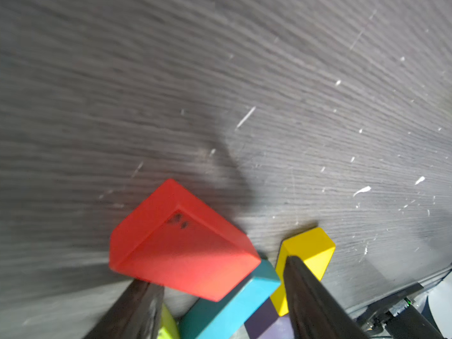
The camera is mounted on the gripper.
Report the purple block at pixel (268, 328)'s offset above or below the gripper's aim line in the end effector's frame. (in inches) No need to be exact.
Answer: down by 3
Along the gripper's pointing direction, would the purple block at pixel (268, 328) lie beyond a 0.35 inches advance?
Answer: Yes.
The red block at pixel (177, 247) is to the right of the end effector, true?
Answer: No.
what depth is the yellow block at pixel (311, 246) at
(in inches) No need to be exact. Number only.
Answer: 5
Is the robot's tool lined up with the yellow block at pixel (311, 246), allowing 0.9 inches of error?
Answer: No.
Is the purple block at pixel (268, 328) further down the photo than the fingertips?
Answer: Yes.
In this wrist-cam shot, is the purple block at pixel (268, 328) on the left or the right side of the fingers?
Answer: right
